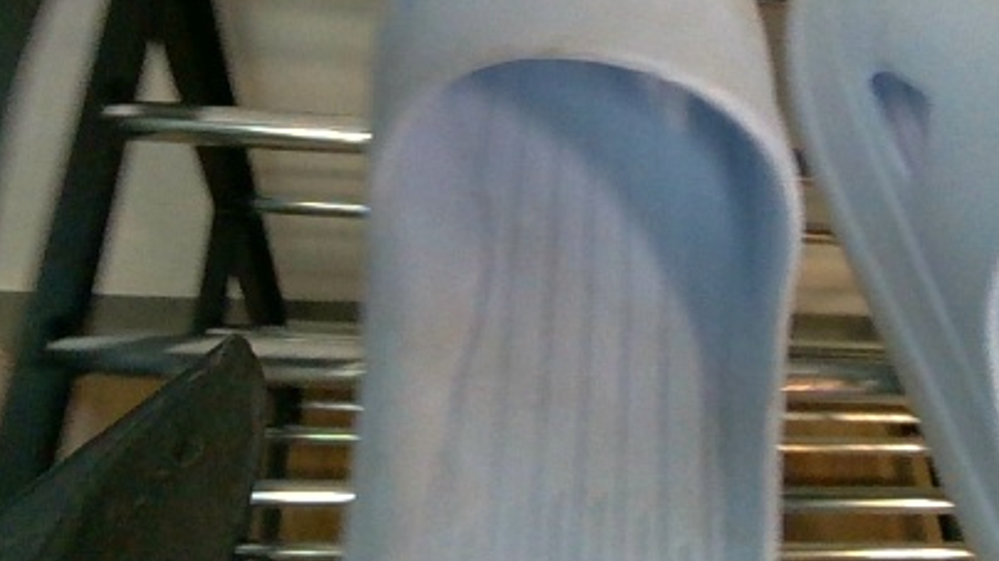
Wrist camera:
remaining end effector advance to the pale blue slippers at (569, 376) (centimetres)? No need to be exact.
8
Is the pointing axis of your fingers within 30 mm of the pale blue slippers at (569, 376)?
no
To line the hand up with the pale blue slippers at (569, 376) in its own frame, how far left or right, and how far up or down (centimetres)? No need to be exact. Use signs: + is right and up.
-1, -7
